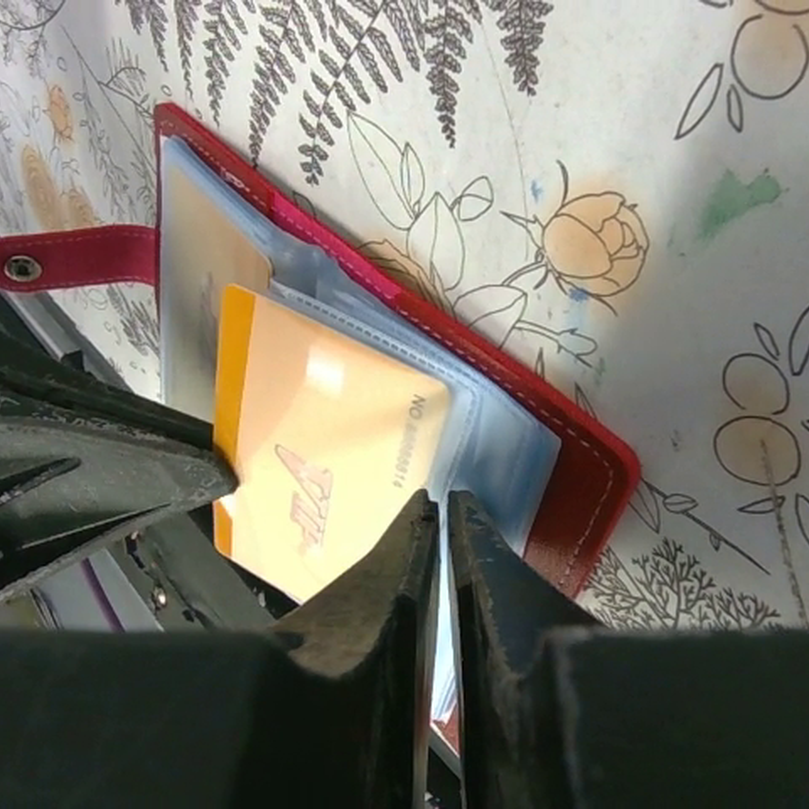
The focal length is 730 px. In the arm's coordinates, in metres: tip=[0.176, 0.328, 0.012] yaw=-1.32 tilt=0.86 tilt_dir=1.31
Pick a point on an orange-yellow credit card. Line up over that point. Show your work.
Orange-yellow credit card: at (329, 420)
Spot straight below the gripper: (444, 502)
Gap right in the image ≈ -0.027 m
Gap up in the image ≈ 0.011 m
Image right, in the arm's axes = (cos(yaw), sin(yaw)) = (cos(-1.32), sin(-1.32)) = (0.248, -0.969)
Image up, in the arm's axes = (-sin(yaw), cos(yaw)) = (0.969, 0.248)
Move = gap right · image right + gap up · image up = -0.027 · (0.248, -0.969) + 0.011 · (0.969, 0.248) = (0.004, 0.029) m
Goal = tip + move = (0.176, 0.328) + (0.004, 0.029) = (0.180, 0.357) m
Distance to move = √(0.004² + 0.029²) = 0.029 m
Lined up already (within 0.02 m)? 0.029 ≥ 0.02, so no
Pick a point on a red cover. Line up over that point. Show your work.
Red cover: at (107, 253)
Spot straight below the gripper: (444, 502)
Gap right in the image ≈ -0.137 m
Gap up in the image ≈ 0.027 m
Image right, in the arm's axes = (cos(yaw), sin(yaw)) = (cos(-1.32), sin(-1.32)) = (0.248, -0.969)
Image up, in the arm's axes = (-sin(yaw), cos(yaw)) = (0.969, 0.248)
Move = gap right · image right + gap up · image up = -0.137 · (0.248, -0.969) + 0.027 · (0.969, 0.248) = (-0.008, 0.139) m
Goal = tip + move = (0.176, 0.328) + (-0.008, 0.139) = (0.168, 0.467) m
Distance to move = √((-0.008)² + 0.139²) = 0.139 m
Lined up already (within 0.02 m)? 0.139 ≥ 0.02, so no
